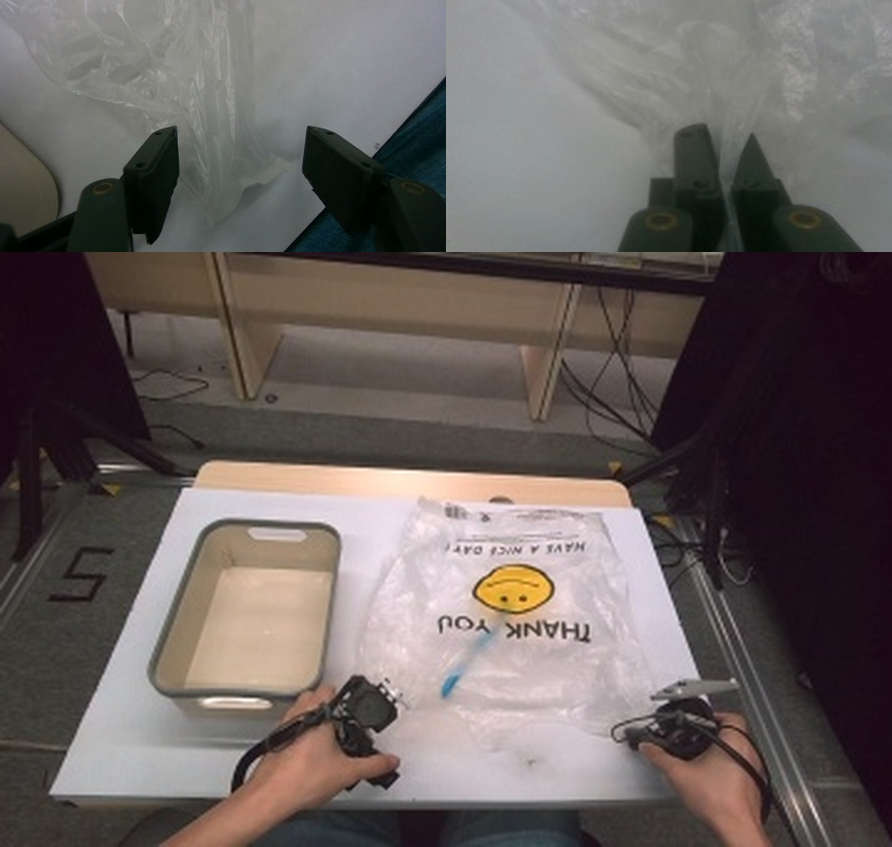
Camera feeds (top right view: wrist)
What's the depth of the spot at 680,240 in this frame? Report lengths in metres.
0.064 m

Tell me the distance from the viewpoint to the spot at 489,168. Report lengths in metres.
0.138 m

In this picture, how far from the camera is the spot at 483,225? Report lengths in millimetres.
134 mm

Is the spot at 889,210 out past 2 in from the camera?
Yes

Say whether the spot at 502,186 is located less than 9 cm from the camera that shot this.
No

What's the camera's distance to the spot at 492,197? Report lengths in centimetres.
13.6 cm

